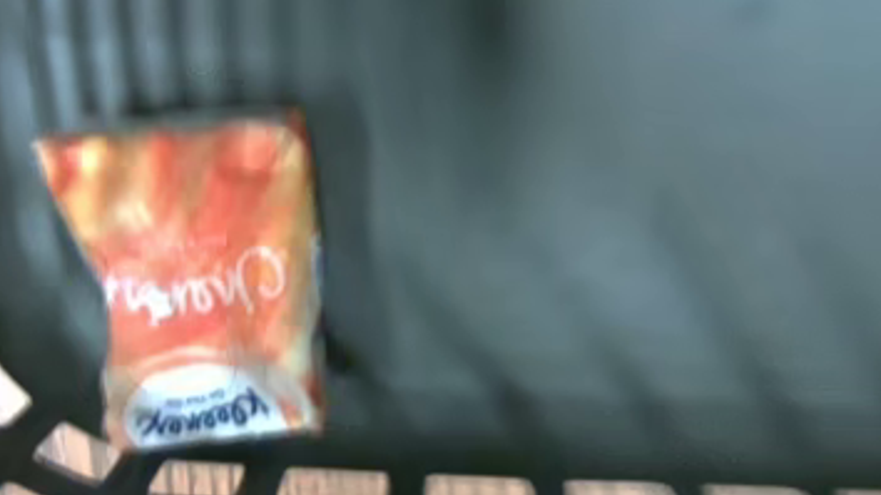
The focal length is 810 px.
Report the longest visible dimension of the white label at [197, 404]. A rough figure will do. Answer in a sentence.
=> It's 34 millimetres long.
